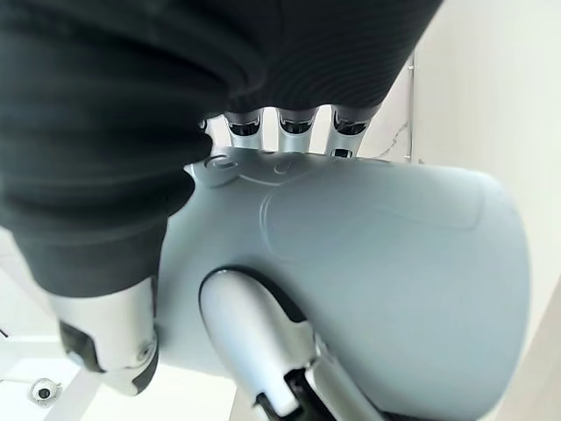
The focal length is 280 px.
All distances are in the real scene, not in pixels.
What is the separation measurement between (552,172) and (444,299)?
0.369 meters

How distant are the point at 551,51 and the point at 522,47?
64 millimetres

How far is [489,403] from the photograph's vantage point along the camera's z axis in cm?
8.0

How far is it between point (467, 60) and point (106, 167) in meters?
0.679

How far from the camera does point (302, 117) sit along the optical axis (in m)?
0.114

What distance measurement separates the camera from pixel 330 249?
0.086 m

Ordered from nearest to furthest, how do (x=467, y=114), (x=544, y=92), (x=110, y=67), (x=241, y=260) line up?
(x=110, y=67) < (x=241, y=260) < (x=544, y=92) < (x=467, y=114)

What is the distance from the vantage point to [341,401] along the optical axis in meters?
0.071

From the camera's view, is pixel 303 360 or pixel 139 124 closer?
pixel 139 124

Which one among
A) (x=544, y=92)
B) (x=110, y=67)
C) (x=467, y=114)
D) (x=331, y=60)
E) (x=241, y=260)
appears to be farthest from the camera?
(x=467, y=114)

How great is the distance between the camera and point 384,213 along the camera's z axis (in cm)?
8.5

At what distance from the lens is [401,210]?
85 millimetres

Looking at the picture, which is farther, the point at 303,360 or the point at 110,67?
the point at 303,360

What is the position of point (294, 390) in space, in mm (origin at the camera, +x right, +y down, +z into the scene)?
(7, 42, 70)

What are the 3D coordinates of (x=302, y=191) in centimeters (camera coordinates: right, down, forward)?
(1.2, -1.1, 9.2)

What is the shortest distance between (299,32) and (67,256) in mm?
72

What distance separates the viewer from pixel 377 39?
6.3 centimetres

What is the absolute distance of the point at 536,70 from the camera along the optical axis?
0.322 m

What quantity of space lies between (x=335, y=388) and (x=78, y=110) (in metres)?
0.083

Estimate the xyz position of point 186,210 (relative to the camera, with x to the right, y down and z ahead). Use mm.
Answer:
(-28, -5, 96)

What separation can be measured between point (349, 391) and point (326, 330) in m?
0.016

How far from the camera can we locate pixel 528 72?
34.1cm

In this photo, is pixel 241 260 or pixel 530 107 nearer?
pixel 241 260
